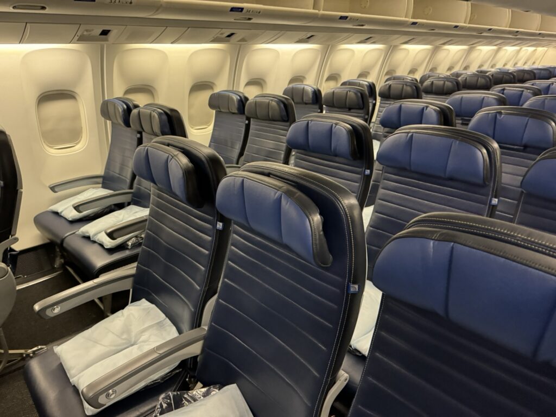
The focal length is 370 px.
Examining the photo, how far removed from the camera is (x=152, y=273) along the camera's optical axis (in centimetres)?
192

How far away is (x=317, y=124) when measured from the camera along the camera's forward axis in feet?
7.79

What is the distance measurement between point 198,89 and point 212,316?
4.35m

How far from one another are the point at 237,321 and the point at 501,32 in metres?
9.89

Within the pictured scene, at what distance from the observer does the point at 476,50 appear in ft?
43.1

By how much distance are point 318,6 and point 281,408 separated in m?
4.46

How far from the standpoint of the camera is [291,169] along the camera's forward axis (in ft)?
4.09

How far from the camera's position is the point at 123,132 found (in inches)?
139

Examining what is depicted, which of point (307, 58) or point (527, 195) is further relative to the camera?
point (307, 58)

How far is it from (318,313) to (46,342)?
233 centimetres

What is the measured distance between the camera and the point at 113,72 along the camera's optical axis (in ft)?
13.4

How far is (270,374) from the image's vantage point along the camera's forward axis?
52.7 inches

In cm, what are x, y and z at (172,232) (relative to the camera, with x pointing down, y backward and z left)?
(12, -183, 52)

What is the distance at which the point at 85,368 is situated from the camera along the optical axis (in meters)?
1.52

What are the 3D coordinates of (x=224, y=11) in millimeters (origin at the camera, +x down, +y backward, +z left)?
(-1803, -3393, 489)

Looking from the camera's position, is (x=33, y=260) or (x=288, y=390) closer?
(x=288, y=390)

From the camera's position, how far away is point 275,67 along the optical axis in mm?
6316

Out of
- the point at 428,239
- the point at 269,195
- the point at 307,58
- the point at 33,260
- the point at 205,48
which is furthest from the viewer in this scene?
the point at 307,58

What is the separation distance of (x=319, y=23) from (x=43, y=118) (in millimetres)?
3302

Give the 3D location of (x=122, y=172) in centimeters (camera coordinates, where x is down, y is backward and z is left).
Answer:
(-34, -350, 146)

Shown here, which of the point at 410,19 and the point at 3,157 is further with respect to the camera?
the point at 410,19

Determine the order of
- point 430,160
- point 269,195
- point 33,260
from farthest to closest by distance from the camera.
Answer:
1. point 33,260
2. point 430,160
3. point 269,195

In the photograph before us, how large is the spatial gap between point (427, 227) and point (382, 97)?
5254mm
